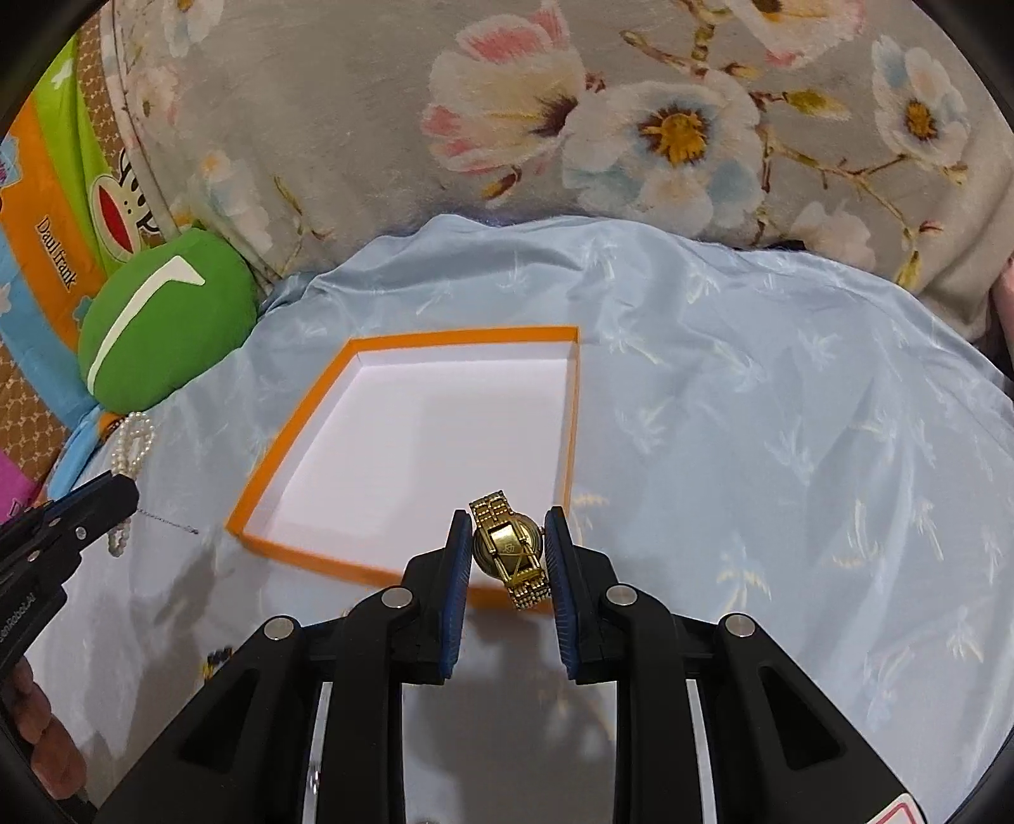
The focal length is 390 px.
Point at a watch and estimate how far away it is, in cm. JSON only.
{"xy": [511, 549], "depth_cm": 10.7}
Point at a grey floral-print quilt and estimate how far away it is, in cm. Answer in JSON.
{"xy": [444, 115], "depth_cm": 30.8}
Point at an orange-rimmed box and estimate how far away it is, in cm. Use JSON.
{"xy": [305, 438], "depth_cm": 28.1}
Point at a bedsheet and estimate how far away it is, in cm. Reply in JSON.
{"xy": [761, 393], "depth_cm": 24.4}
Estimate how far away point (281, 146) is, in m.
0.338
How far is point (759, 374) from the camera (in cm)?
25.3
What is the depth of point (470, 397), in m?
0.297
